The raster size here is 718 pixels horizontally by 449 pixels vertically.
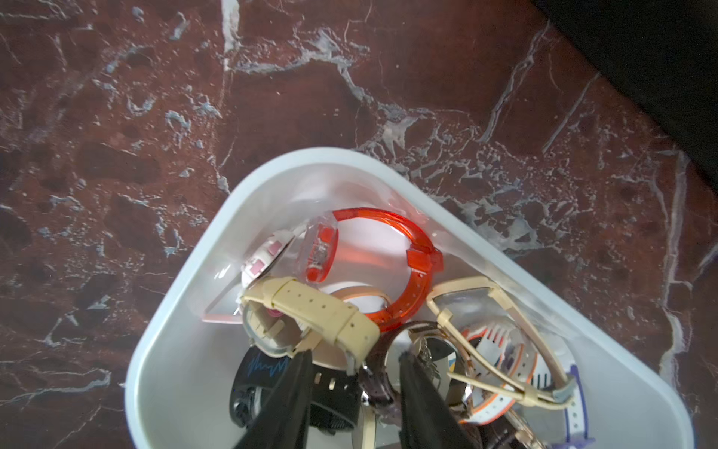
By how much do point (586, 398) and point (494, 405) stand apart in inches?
2.14

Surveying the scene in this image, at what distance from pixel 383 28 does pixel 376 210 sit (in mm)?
106

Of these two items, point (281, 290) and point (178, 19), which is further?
point (178, 19)

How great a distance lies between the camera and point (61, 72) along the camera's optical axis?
0.16 m

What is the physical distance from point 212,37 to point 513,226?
22.4 cm

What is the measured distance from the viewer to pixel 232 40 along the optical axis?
6.13 inches

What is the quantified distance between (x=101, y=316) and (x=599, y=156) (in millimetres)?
350

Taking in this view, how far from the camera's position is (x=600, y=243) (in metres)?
0.17

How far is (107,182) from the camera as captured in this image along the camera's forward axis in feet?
0.53

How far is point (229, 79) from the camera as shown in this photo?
158mm

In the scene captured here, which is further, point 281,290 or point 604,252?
point 604,252

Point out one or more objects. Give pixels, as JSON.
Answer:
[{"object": "dark brown watch strap", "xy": [378, 384]}, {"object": "storage box", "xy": [182, 369]}]

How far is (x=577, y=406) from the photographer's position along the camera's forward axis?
0.462 feet

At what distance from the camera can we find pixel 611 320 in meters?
0.18

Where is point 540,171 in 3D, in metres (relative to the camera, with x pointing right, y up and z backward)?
(0.125, 0.030, -0.168)

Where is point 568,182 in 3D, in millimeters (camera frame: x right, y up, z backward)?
(145, 24, -169)

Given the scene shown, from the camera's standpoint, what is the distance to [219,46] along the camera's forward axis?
0.16 m

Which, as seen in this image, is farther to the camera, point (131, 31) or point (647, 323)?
point (647, 323)
